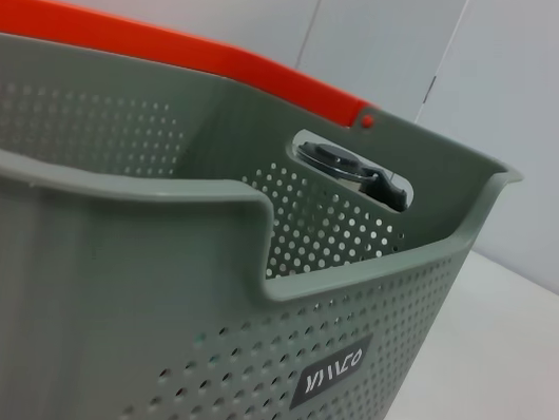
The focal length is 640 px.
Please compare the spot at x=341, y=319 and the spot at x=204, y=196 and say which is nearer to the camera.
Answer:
spot at x=204, y=196
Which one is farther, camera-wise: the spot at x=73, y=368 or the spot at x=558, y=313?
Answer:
spot at x=558, y=313
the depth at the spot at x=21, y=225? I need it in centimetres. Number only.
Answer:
14.0
